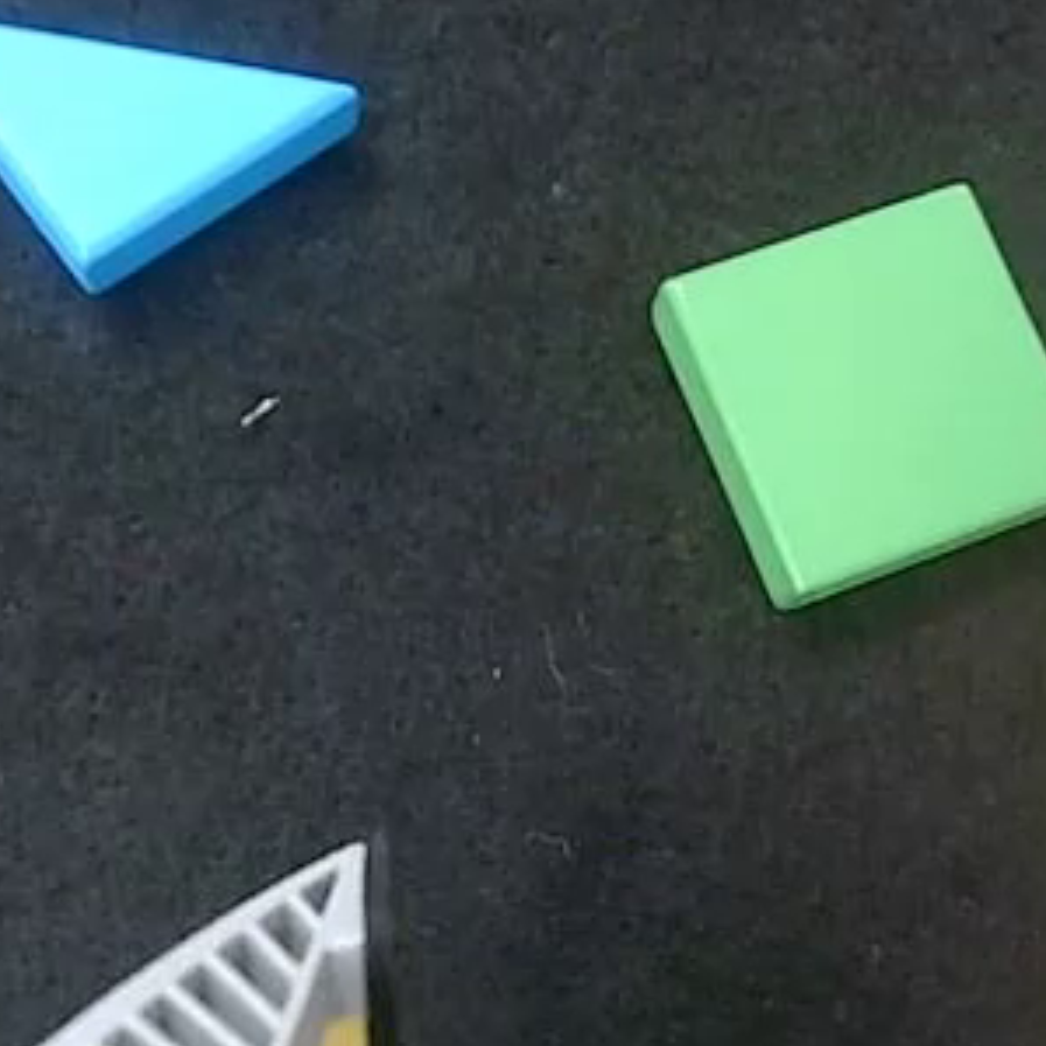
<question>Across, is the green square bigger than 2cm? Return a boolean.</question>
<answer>true</answer>
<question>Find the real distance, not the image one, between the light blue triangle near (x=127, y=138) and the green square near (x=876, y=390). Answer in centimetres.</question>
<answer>7.9</answer>
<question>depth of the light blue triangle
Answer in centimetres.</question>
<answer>15.9</answer>
